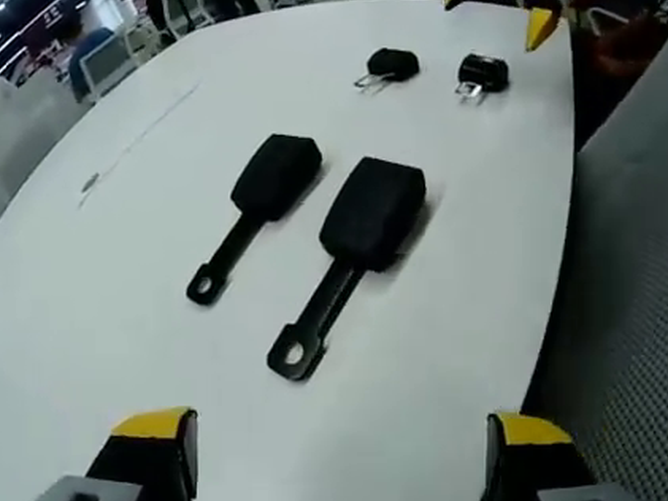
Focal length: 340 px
Find out if the spot at pixel 99,137 is farther than 31 centimetres from the camera
True or false?
True.

How far away from the viewer does the spot at pixel 467,224 sit? In centimeters, please.
21.1 centimetres.

I want to know how far the spot at pixel 429,76 is from the camera. In centimeters, please.
32.0 centimetres.

Please compute the straight-line distance between the spot at pixel 429,76 and the spot at pixel 516,92. In centimeters, please.
9.6 centimetres.

Checking: how far is the spot at pixel 108,189 from my camera right now? In centimeters, please.
35.2 centimetres.

The spot at pixel 64,262 — depth? In centimeters, please.
30.2 centimetres.

Roughly how far is the spot at pixel 99,137 from the spot at pixel 467,224 in the actual scene? In centimeters, please.
60.3 centimetres.

